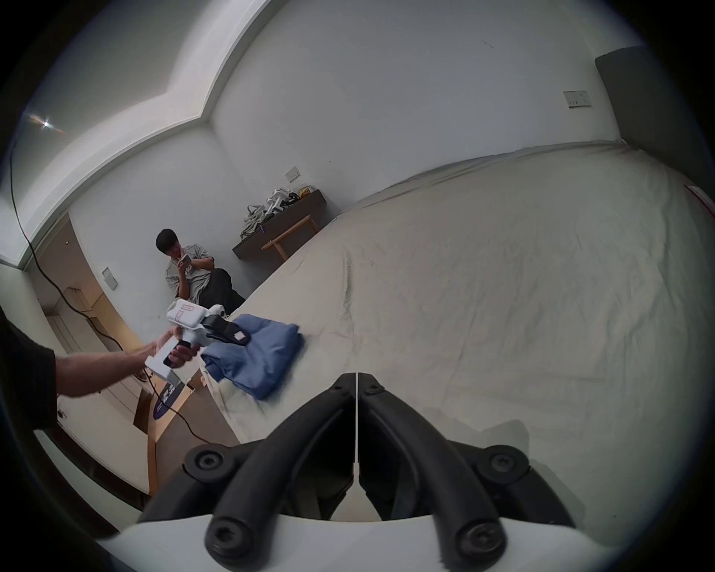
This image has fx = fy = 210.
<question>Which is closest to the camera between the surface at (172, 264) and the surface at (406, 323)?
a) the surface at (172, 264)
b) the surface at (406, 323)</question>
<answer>b)</answer>
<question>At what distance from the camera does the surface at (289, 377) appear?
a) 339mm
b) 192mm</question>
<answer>a)</answer>
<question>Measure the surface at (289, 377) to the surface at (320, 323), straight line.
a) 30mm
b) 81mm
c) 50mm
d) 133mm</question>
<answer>d)</answer>
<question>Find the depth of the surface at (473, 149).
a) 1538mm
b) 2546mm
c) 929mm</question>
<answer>c)</answer>
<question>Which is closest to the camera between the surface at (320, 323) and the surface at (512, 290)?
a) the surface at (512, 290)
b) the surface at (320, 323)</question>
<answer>a)</answer>
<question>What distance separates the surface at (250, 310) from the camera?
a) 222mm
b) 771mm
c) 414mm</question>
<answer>b)</answer>
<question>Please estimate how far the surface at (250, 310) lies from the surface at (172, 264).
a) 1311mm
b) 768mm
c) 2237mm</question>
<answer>a)</answer>
